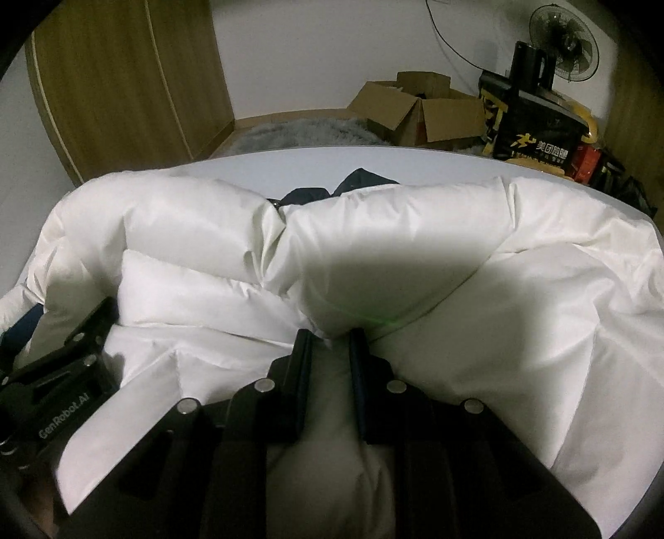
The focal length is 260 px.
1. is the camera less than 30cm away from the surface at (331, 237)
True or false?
true
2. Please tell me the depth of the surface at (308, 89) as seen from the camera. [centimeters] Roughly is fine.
~114cm
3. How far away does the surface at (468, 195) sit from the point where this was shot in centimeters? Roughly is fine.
~11cm
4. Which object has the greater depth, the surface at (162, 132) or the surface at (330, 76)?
the surface at (330, 76)
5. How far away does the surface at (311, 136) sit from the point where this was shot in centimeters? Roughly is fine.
~109cm
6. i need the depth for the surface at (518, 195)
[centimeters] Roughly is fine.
~11cm
